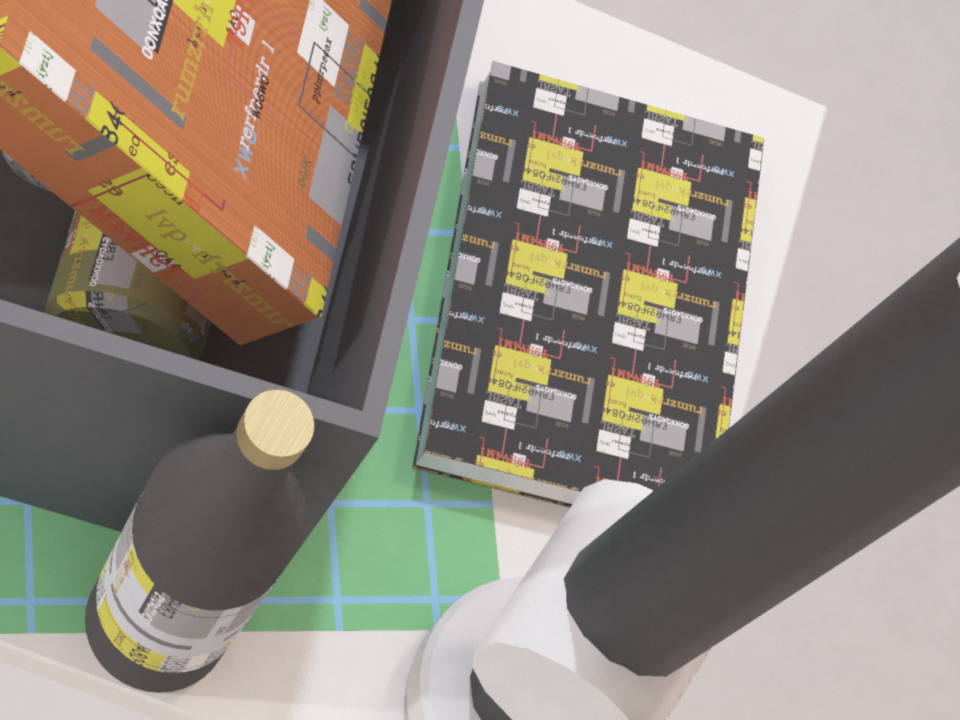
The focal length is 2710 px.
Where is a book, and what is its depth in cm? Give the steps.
Pixel: (588, 291)
Edges: (447, 269), (741, 320)
Apparent span = √((741 − 447)² + (320 − 269)²) = 298 px
Actual span ≈ 17.1 cm
Depth = focal length × actual span ÷ apparent span = 2710 × 17.1 ÷ 298 = 155.5 cm
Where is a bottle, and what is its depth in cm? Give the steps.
Pixel: (202, 548)
Edges: (142, 492), (273, 584)
Apparent span = √((273 − 142)² + (584 − 492)²) = 160 px
Actual span ≈ 7.4 cm
Depth = focal length × actual span ÷ apparent span = 2710 × 7.4 ÷ 160 = 125.3 cm
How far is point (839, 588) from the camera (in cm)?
245.9
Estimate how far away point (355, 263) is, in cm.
144.7
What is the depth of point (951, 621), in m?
2.478
